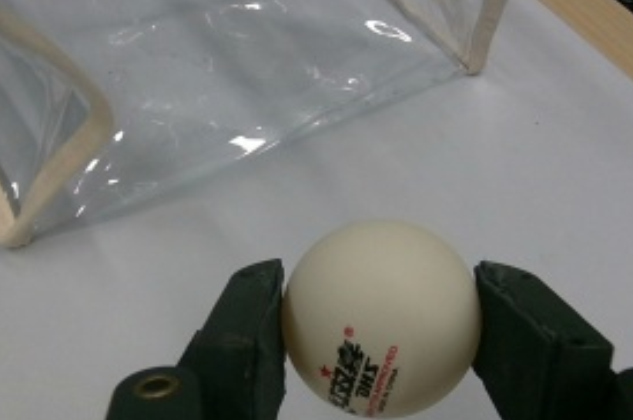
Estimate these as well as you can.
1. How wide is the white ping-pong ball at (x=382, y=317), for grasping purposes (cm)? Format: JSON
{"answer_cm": 3.3}
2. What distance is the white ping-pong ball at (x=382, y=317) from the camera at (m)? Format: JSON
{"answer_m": 0.073}
